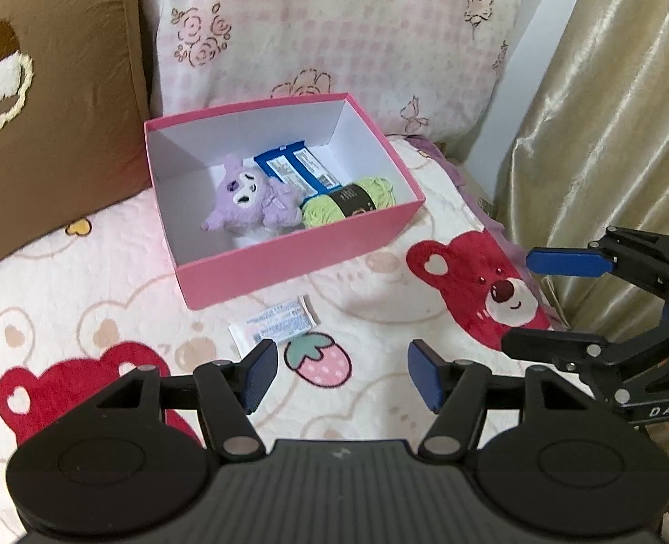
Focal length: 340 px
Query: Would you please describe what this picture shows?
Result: A pink open box holding a few items sits on a bed with a bear-patterned cover, near pillows and a shiny curtain, with black gripper parts in the foreground.
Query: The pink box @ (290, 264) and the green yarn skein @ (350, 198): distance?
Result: 107mm
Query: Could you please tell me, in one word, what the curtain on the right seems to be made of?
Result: Fabric
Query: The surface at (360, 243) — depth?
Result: 414mm
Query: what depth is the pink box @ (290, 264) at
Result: 369mm
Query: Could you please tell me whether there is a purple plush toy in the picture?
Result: Yes, there is a purple plush toy in the picture.
